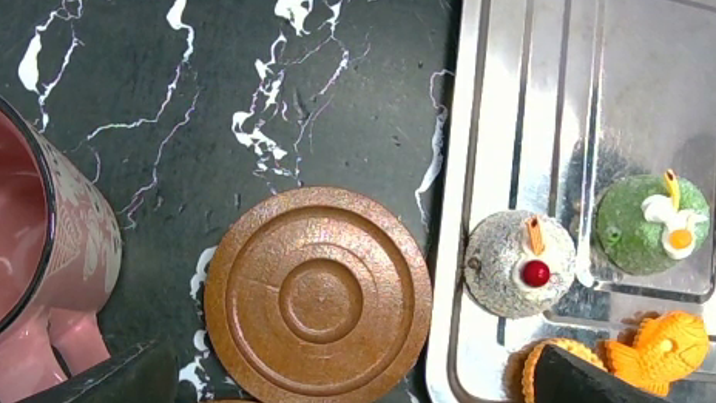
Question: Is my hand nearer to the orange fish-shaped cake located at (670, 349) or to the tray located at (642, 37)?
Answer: the orange fish-shaped cake

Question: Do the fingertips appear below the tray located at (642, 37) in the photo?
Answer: yes

